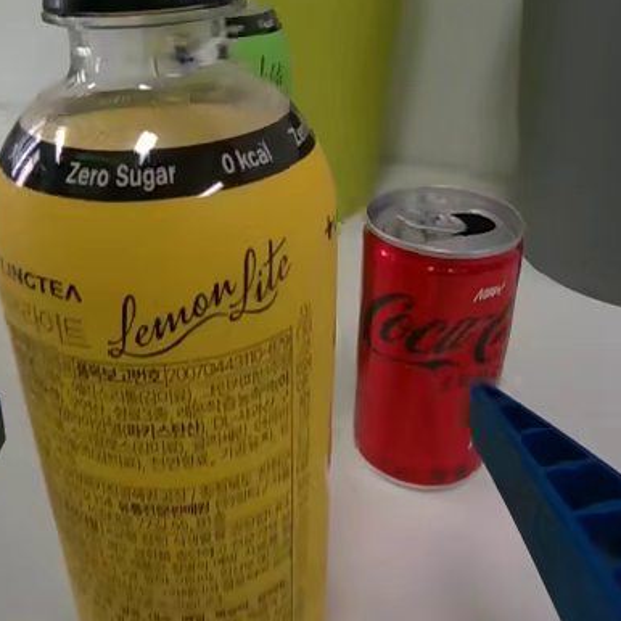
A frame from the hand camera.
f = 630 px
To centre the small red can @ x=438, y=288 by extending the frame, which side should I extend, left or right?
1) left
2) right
2
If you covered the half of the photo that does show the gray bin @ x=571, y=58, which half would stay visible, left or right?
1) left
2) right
1
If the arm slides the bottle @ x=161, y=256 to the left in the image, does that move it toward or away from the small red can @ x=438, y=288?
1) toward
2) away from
2
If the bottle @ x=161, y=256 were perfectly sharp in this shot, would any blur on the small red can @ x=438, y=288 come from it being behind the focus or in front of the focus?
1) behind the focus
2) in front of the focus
1
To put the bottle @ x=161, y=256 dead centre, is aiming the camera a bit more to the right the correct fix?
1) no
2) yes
1
